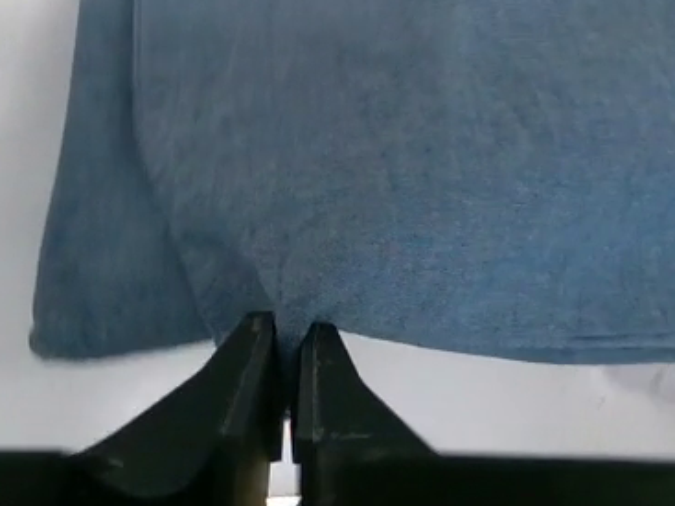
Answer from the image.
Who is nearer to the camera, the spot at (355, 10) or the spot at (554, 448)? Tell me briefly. I'd say the spot at (355, 10).
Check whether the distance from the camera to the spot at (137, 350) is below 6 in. Nope
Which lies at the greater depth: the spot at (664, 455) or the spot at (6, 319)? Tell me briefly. I'd go with the spot at (664, 455).
